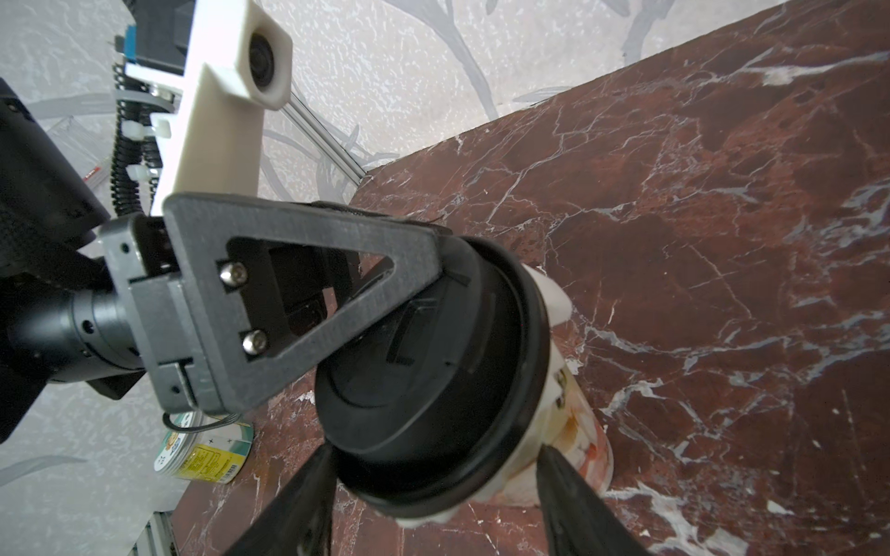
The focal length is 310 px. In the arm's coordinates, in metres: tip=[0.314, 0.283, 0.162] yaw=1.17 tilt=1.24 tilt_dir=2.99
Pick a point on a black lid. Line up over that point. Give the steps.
Black lid: pixel (428, 392)
Where the gripper would land: (436, 458)
Gap right in the image ≈ 0.013 m (measured in the arm's xy plane; from this camera angle, the point appears left of the landing spot)
Gap up in the image ≈ 0.009 m
Image right, in the arm's axes = (cos(yaw), sin(yaw)) = (cos(1.17), sin(1.17)) = (0.390, 0.921)
Image up, in the arm's axes = (-sin(yaw), cos(yaw)) = (-0.921, 0.390)
Move = gap right × image right + gap up × image up = 0.013 × (0.390, 0.921) + 0.009 × (-0.921, 0.390) = (-0.003, 0.015) m
New position = tip + move = (0.314, 0.283) + (-0.003, 0.015) = (0.311, 0.298) m
Distance to move = √((-0.003)² + 0.015²) = 0.015 m
Lined up to begin with (within 0.02 m)? 0.015 < 0.02, so yes
